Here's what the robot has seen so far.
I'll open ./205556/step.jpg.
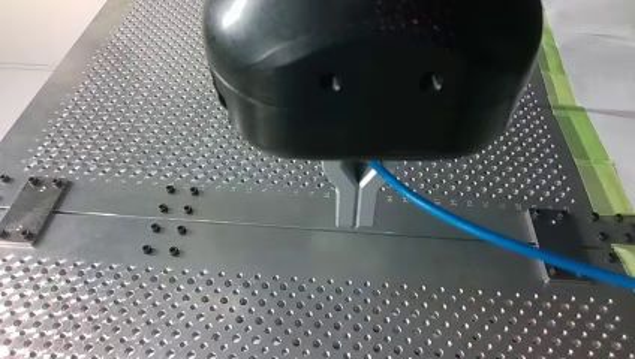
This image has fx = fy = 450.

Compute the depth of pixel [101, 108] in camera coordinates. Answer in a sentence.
That's 67.5 centimeters.
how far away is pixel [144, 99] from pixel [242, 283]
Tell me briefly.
About 36.3 centimeters apart.
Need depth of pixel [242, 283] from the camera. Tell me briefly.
Approximately 49.2 centimeters.
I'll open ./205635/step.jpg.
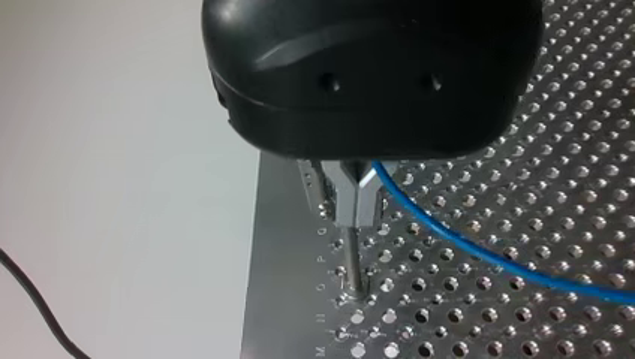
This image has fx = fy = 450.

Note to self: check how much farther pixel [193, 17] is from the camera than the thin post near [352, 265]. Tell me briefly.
About 20.5 centimeters.
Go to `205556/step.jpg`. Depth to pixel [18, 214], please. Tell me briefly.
53.8 centimeters, roughly.
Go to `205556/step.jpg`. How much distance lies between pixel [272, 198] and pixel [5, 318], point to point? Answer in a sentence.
I get 30.5 centimeters.
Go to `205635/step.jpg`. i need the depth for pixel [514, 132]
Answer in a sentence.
It's 34.4 centimeters away.
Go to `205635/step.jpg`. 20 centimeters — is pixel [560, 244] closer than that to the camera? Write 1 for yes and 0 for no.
0
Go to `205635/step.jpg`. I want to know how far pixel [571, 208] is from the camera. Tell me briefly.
30.8 centimeters from the camera.
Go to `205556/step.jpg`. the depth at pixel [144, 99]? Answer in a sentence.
I'd say 69.2 centimeters.
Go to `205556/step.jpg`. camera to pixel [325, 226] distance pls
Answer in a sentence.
I'd say 54.5 centimeters.
